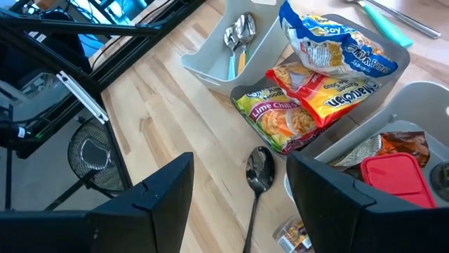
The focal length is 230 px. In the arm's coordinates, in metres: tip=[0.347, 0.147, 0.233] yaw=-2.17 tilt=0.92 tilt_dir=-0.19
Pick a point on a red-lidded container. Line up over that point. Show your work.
Red-lidded container: at (394, 174)
Where the gripper would land: (313, 211)
Error right in the image ≈ 0.088 m
Error up in the image ≈ 0.022 m
Image right, in the arm's axes = (cos(yaw), sin(yaw)) = (cos(-2.17), sin(-2.17)) = (-0.564, -0.826)
Image up, in the arm's axes = (-sin(yaw), cos(yaw)) = (0.826, -0.564)
Move = error right * image right + error up * image up = 0.088 * (-0.564, -0.826) + 0.022 * (0.826, -0.564) = (-0.031, -0.085) m
New position = tip + move = (0.347, 0.147) + (-0.031, -0.085) = (0.316, 0.062) m
Length of the move = sqrt((-0.031)^2 + (-0.085)^2) = 0.090 m
Already lined up (within 0.02 m)? 0.090 >= 0.02, so no
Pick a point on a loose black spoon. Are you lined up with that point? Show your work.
Loose black spoon: at (259, 172)
Where the gripper would land: (313, 211)
Error right in the image ≈ -0.063 m
Error up in the image ≈ 0.054 m
Image right, in the arm's axes = (cos(yaw), sin(yaw)) = (cos(-2.17), sin(-2.17)) = (-0.564, -0.826)
Image up, in the arm's axes = (-sin(yaw), cos(yaw)) = (0.826, -0.564)
Move = error right * image right + error up * image up = -0.063 * (-0.564, -0.826) + 0.054 * (0.826, -0.564) = (0.080, 0.022) m
New position = tip + move = (0.347, 0.147) + (0.080, 0.022) = (0.427, 0.169) m
Length of the move = sqrt(0.080^2 + 0.022^2) = 0.083 m
Lined up (within 0.02 m)? 0.083 >= 0.02, so no
